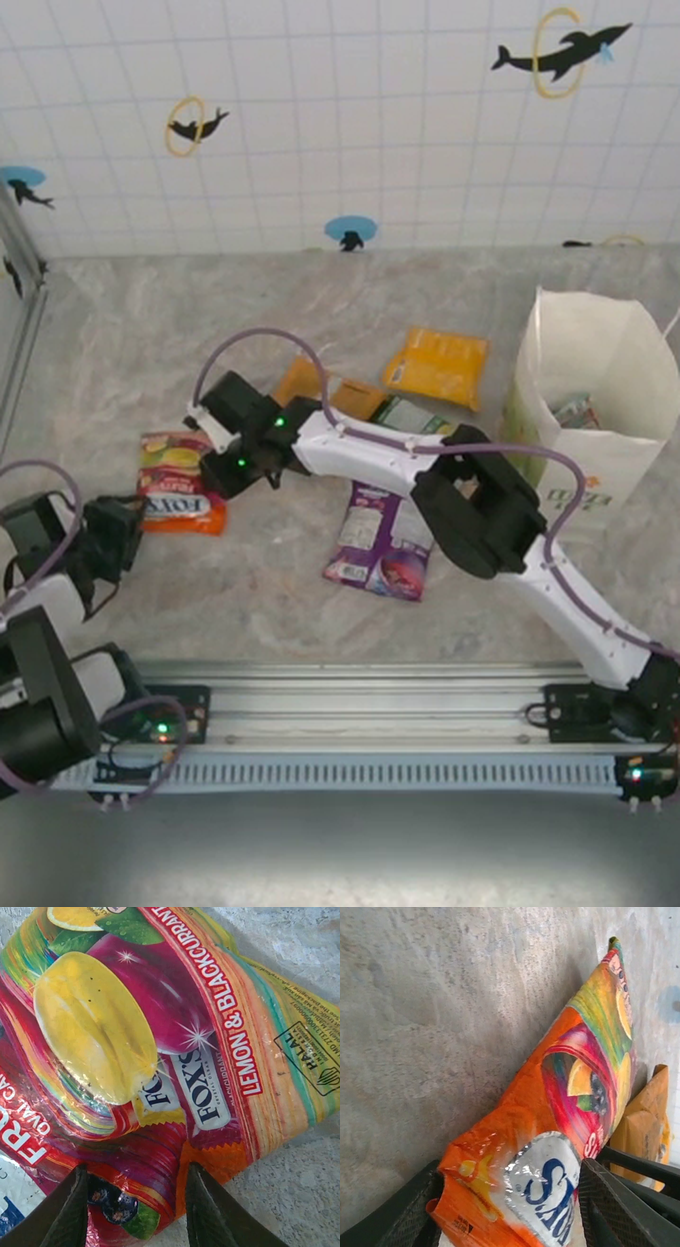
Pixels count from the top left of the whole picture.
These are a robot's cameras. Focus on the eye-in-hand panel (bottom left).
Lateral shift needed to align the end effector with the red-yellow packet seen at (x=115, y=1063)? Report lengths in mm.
7 millimetres to the left
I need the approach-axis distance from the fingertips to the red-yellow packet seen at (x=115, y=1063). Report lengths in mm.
9 millimetres
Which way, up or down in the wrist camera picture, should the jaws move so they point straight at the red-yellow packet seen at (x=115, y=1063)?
up
